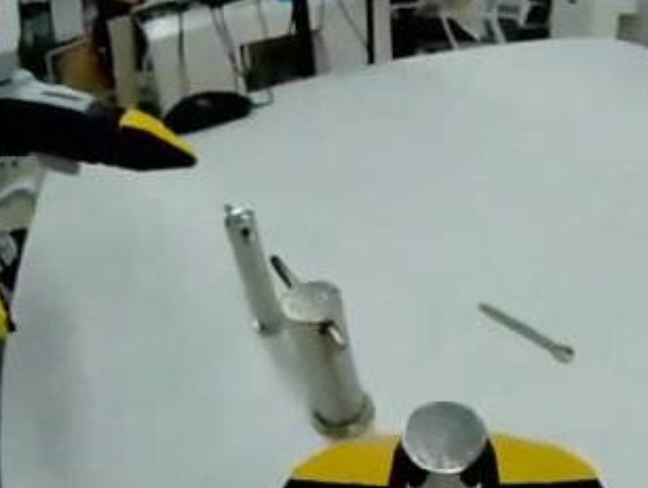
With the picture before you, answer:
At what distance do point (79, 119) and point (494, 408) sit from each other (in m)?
0.243

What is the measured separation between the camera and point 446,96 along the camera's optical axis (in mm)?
489

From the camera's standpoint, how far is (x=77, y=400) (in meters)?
0.196

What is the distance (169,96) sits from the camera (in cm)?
202.7

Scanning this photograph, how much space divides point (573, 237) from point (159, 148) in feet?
0.800

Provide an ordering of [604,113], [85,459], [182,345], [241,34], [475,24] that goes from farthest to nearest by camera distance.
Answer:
[475,24], [241,34], [604,113], [182,345], [85,459]

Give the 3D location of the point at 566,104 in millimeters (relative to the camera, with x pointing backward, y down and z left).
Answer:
(-442, -164, -273)

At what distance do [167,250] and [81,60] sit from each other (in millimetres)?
4962

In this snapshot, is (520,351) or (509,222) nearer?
(520,351)

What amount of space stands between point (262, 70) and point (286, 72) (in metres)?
0.137

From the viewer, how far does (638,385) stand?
0.150 m

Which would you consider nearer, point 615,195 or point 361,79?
point 615,195

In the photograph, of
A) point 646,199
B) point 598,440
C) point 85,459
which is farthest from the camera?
point 646,199

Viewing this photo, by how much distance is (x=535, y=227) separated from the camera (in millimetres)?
256

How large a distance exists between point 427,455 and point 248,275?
124mm

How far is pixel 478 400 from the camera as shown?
0.545ft

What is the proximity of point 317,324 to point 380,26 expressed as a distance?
2.184 metres

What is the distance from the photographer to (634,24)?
271.4 centimetres

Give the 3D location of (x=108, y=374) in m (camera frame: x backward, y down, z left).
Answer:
(-0.208, 0.066, 0.116)

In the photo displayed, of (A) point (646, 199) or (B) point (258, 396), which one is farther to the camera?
(A) point (646, 199)

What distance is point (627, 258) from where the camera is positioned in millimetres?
217

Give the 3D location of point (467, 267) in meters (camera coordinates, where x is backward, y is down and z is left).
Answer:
(-0.236, 0.013, -0.078)

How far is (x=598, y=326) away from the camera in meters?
0.182
